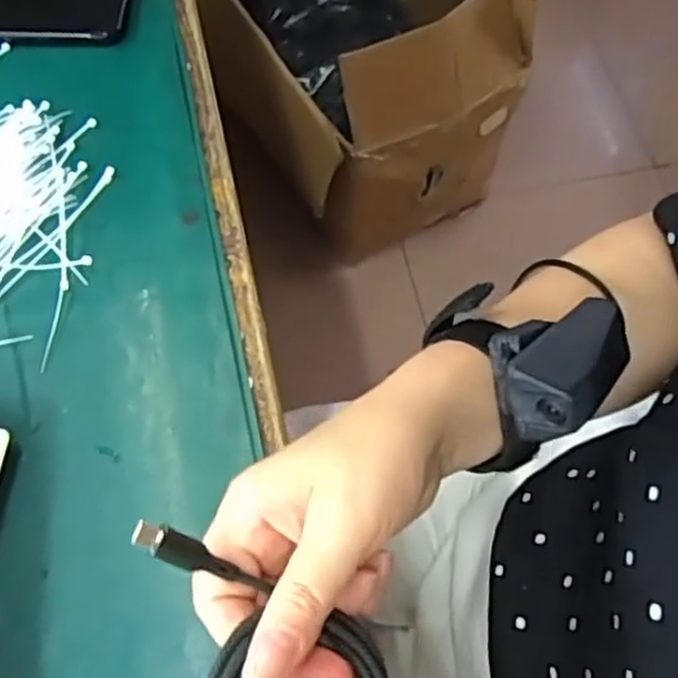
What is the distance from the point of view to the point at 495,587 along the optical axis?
42.6 centimetres

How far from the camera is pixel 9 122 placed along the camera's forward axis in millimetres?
411

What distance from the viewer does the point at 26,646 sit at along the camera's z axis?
0.32 meters

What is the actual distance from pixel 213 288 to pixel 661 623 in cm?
25.0

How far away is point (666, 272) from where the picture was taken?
36.1 centimetres

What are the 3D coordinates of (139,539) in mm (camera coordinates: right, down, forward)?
(-68, 68, 248)

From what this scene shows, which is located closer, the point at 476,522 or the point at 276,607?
the point at 276,607

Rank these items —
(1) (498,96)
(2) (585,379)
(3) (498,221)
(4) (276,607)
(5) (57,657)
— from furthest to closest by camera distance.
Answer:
1. (3) (498,221)
2. (1) (498,96)
3. (5) (57,657)
4. (2) (585,379)
5. (4) (276,607)

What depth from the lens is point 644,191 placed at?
4.233 feet

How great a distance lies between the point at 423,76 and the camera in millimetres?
925

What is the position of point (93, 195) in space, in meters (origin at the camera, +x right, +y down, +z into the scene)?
(-0.142, -0.083, 0.406)

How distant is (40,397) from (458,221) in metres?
0.99

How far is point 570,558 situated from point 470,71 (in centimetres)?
73.2

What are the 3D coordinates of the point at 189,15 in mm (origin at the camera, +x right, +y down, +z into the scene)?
(-99, -214, 460)

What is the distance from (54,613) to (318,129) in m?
0.81

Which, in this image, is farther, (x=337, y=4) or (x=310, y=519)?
(x=337, y=4)

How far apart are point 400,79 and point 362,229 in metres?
0.32

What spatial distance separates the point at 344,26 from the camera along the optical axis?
4.187 feet

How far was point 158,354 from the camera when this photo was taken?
1.203ft

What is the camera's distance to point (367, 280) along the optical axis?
48.37 inches

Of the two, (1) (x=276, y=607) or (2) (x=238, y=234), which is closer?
(1) (x=276, y=607)

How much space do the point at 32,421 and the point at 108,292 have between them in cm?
7.7

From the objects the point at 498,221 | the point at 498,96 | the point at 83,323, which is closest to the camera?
the point at 83,323
